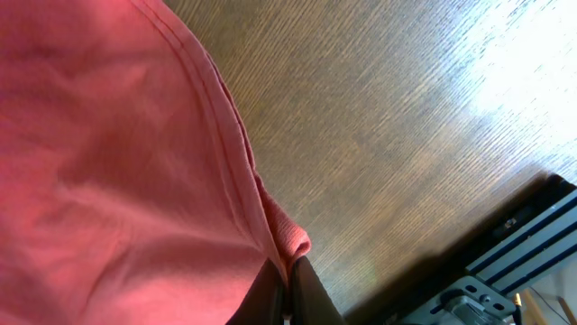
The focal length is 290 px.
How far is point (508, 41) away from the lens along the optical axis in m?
0.19

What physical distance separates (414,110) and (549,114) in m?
0.09

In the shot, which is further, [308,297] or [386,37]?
[386,37]

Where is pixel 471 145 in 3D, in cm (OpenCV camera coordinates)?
(14.1, -1.2, 22.1)

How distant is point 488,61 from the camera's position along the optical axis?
0.20m

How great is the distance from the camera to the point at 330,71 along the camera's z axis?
206 millimetres

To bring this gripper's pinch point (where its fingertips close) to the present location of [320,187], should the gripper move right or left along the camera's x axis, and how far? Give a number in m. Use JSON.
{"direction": "right", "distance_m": 0.029}

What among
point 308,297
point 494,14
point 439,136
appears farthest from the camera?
point 439,136

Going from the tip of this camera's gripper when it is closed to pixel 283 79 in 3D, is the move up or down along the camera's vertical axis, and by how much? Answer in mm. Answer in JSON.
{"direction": "up", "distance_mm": 93}

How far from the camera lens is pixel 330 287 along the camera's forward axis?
0.30 metres

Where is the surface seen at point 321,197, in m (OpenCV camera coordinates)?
(0.030, 0.031, 0.251)

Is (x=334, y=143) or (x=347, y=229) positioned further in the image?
(x=347, y=229)

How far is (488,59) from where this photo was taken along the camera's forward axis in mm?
194

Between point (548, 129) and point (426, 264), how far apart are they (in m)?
0.15

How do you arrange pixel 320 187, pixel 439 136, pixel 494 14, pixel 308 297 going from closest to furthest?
1. pixel 308 297
2. pixel 494 14
3. pixel 439 136
4. pixel 320 187

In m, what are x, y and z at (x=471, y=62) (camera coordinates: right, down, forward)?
(0.126, -0.066, 0.196)

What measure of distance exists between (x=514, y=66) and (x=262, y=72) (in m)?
0.17

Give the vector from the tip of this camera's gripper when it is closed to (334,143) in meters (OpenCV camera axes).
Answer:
(0.038, -0.049, 0.134)

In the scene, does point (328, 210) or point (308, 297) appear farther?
point (328, 210)

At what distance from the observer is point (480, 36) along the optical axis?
18.8 centimetres

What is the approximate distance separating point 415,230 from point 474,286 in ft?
0.21

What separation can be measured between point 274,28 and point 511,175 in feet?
0.70

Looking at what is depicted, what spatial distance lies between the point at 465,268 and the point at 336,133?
0.17 metres

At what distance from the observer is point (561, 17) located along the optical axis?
0.18m

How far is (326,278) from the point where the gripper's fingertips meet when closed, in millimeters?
217

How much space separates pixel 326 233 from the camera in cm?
26.7

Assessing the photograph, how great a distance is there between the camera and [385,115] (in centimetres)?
21.6
